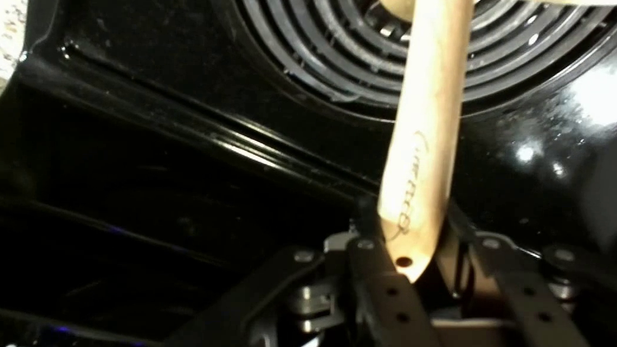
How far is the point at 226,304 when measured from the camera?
99 millimetres

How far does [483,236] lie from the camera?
5.10 inches

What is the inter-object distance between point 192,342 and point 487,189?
1.029 ft

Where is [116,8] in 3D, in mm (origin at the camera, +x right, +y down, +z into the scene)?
(-104, -90, 245)

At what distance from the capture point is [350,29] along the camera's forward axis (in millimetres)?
232

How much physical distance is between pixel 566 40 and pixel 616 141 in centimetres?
11.8

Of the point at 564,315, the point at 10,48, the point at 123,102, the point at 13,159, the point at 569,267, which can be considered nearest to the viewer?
the point at 564,315

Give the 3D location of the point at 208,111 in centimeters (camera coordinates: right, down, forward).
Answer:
(-6.8, -4.2, 30.3)

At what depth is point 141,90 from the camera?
0.933ft

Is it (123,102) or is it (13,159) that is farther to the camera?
(123,102)

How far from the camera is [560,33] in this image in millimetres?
222

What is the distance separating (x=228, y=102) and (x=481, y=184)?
8.15 inches

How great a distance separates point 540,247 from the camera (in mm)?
418

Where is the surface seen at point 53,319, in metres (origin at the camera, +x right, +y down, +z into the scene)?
(-0.116, 0.067, 0.203)

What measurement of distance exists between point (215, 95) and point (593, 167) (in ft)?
0.930

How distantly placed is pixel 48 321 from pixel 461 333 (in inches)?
7.43

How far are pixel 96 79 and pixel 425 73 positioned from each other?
0.700ft

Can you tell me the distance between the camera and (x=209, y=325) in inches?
3.62

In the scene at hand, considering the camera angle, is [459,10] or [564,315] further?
[459,10]

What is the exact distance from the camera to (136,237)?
0.265m

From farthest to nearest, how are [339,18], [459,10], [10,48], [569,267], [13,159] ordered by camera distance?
[10,48], [13,159], [339,18], [459,10], [569,267]

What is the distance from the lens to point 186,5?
0.788 ft
